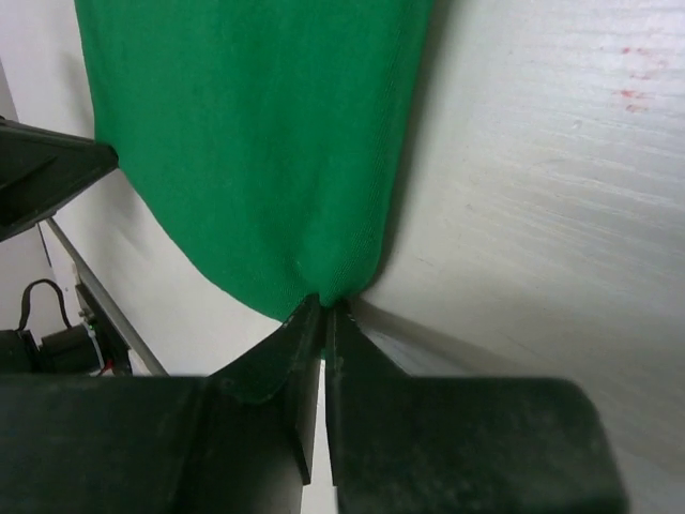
### Which has the lower depth value, the cloth at (257,139) or point (273,486)? Answer in a sentence.
The closer one is point (273,486).

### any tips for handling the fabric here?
Keep a firm pinch on its edge and move slowly so it doesn't slip or bunch up.

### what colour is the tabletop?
It's white or pale grey, with a few small red marks on it.

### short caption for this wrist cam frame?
Gripper jaws at the edge of a green cloth

